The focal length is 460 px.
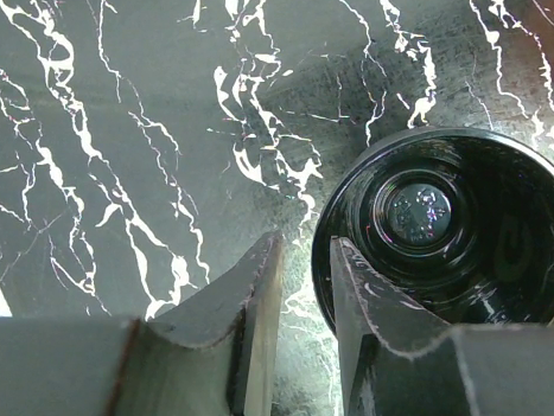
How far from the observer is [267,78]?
29.2 centimetres

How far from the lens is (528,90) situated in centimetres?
26.0

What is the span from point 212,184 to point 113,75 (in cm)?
10.0

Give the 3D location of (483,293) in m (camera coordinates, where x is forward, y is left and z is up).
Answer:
(0.187, -0.086, -0.036)

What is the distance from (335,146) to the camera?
0.29 meters

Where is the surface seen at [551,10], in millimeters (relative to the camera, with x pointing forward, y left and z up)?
(249, -159, 115)

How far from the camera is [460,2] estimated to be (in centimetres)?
25.9

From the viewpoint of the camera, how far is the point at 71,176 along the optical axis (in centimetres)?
33.4

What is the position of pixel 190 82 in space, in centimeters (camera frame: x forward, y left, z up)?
(30.4, 5.6, 8.2)

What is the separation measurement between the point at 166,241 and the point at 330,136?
0.440ft

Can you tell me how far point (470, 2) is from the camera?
25.8 centimetres

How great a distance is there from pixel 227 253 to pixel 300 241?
0.05 m

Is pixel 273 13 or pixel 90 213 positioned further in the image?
pixel 90 213

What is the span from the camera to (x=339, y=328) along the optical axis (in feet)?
0.40

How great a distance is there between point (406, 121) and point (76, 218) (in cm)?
23.8

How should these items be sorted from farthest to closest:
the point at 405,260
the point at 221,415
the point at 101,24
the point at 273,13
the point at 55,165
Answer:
1. the point at 55,165
2. the point at 101,24
3. the point at 273,13
4. the point at 405,260
5. the point at 221,415

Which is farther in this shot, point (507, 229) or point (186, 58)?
point (186, 58)

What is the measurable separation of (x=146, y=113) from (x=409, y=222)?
0.616 feet

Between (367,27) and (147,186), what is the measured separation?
179mm

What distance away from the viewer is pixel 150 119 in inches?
12.38

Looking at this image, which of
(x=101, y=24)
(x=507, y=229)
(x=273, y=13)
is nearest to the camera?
(x=507, y=229)

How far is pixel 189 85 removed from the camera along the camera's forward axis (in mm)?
304

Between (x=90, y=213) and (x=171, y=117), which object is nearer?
(x=171, y=117)
